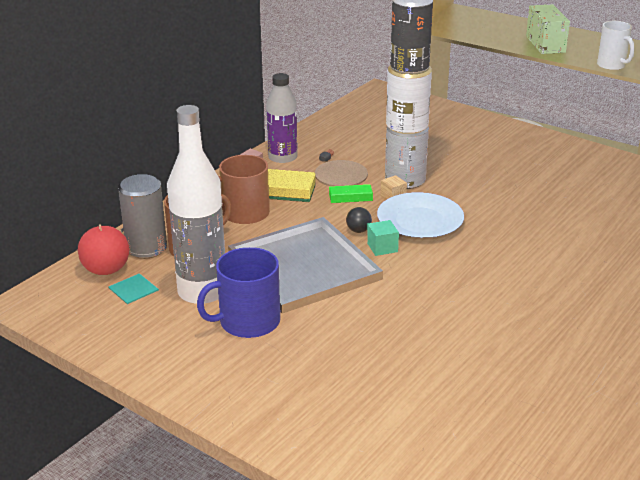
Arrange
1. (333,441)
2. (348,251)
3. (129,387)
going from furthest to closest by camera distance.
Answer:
(348,251), (129,387), (333,441)

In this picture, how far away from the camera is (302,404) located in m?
1.337

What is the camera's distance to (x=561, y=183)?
5.996 ft

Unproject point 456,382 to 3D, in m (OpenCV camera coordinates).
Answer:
(0.184, 0.192, 1.373)

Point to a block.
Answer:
(350, 193)

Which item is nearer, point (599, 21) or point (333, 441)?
point (333, 441)

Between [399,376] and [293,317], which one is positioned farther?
[293,317]

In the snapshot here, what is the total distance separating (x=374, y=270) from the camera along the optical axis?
157.0 centimetres

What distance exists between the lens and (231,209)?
67.26 inches

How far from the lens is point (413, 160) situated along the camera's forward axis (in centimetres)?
178.0

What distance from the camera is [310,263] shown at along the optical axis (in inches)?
63.41

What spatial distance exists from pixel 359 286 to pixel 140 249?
0.354m

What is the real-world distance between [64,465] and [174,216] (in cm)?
103.7

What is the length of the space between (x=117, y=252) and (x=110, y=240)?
21 millimetres

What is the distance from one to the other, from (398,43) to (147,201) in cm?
48.4

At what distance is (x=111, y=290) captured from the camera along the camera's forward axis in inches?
61.23

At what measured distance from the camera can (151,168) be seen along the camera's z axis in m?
2.231

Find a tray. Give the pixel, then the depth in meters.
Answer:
[314,262], 1.613 meters

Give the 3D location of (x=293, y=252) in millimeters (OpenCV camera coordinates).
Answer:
(-43, 20, 1637)
